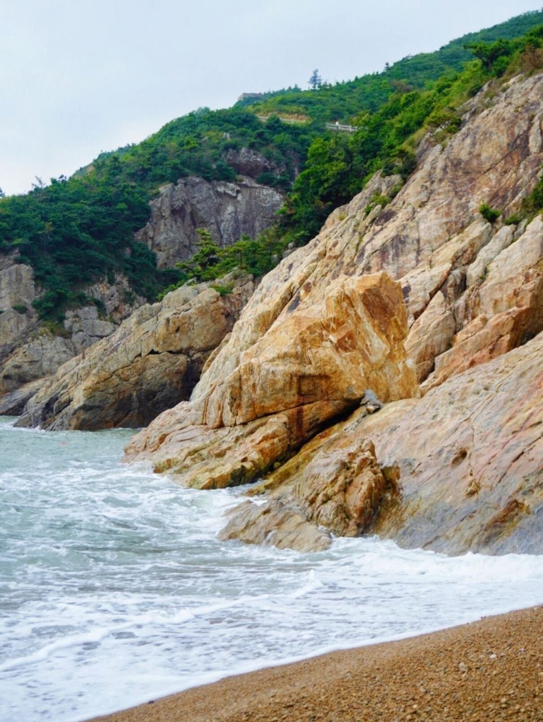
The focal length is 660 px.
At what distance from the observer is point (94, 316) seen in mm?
57906

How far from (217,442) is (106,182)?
58.8 metres

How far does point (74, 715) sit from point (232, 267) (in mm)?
43560

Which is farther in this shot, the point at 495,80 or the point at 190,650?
the point at 495,80

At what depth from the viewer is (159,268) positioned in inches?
2618

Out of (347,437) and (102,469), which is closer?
(347,437)

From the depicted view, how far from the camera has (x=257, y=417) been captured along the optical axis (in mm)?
17922

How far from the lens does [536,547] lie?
8.64m

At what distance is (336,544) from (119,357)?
92.0 ft

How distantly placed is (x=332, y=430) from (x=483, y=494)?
7310mm

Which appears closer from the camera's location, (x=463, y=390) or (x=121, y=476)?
(x=463, y=390)

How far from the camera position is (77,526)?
501 inches

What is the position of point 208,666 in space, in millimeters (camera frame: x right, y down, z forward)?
(-576, 2772, 5980)

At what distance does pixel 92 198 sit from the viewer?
6744cm

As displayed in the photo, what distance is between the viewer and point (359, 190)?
4184cm

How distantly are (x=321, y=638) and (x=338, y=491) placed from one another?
5397 mm

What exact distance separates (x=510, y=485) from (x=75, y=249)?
5767 cm

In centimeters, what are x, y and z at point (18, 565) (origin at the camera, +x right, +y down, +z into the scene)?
(-386, 311, 1002)

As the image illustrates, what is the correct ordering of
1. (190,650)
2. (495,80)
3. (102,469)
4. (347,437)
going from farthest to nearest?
1. (495,80)
2. (102,469)
3. (347,437)
4. (190,650)

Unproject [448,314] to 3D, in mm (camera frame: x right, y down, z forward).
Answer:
(5707, -1497, 21203)

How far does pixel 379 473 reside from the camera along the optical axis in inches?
470

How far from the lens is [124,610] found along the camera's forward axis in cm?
776

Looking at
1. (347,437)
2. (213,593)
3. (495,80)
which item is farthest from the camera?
(495,80)
